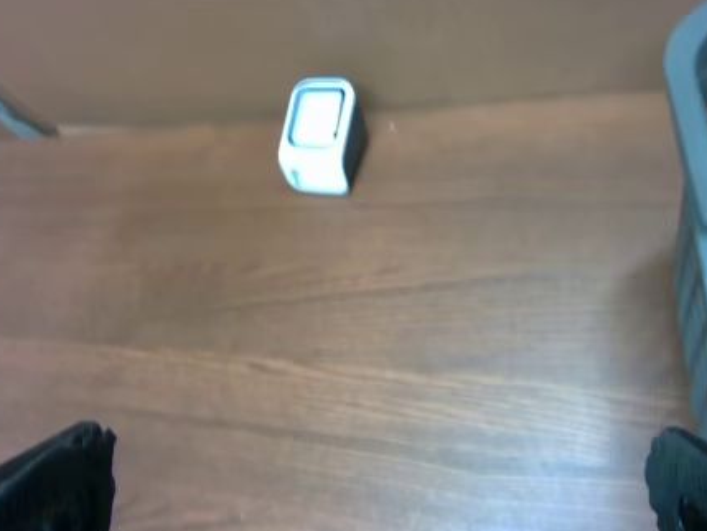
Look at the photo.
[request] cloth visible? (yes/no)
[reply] No
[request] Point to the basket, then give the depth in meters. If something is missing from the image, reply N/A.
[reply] (704, 210), 0.260 m
